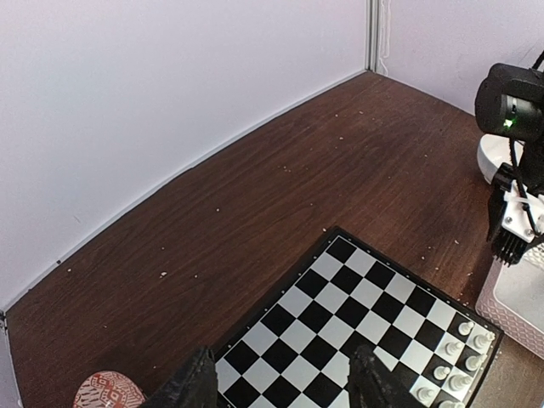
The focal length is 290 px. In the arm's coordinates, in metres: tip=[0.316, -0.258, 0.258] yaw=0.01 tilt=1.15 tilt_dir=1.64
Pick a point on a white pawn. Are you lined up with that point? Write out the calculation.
White pawn: pixel (465, 327)
Spot straight below the gripper: (306, 399)
Gap right in the picture ≈ 0.196 m
Gap up in the picture ≈ 0.057 m
Picture right, in the arm's axes = (cos(yaw), sin(yaw)) = (cos(0.01), sin(0.01)) = (1.000, 0.010)
Picture up, in the arm's axes = (-sin(yaw), cos(yaw)) = (-0.010, 1.000)
Move = gap right × picture right + gap up × picture up = 0.196 × (1.000, 0.010) + 0.057 × (-0.010, 1.000) = (0.195, 0.059) m
Goal = tip + move = (0.316, -0.258) + (0.195, 0.059) = (0.511, -0.199) m
Length of the move = √(0.195² + 0.059²) = 0.204 m
Lined up (within 0.02 m)? 0.204 ≥ 0.02, so no
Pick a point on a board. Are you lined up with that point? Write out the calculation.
Board: pixel (346, 297)
Spot straight below the gripper: (306, 399)
Gap right in the picture ≈ 0.052 m
Gap up in the picture ≈ 0.119 m
Picture right, in the arm's axes = (cos(yaw), sin(yaw)) = (cos(0.01), sin(0.01)) = (1.000, 0.010)
Picture up, in the arm's axes = (-sin(yaw), cos(yaw)) = (-0.010, 1.000)
Move = gap right × picture right + gap up × picture up = 0.052 × (1.000, 0.010) + 0.119 × (-0.010, 1.000) = (0.051, 0.120) m
Goal = tip + move = (0.316, -0.258) + (0.051, 0.120) = (0.367, -0.138) m
Length of the move = √(0.051² + 0.120²) = 0.130 m
Lined up (within 0.02 m)? 0.130 ≥ 0.02, so no
